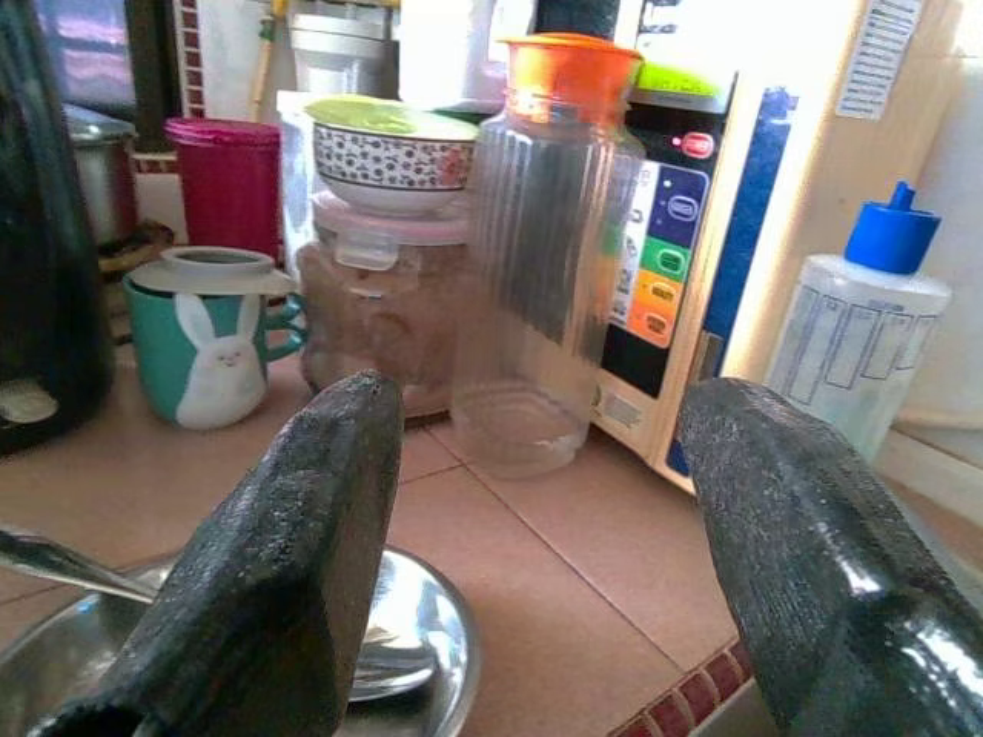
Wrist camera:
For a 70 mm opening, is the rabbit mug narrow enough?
No.
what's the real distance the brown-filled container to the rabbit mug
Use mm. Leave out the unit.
92
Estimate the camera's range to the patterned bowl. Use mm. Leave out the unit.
353
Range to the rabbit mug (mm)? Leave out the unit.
369
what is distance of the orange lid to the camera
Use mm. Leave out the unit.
301
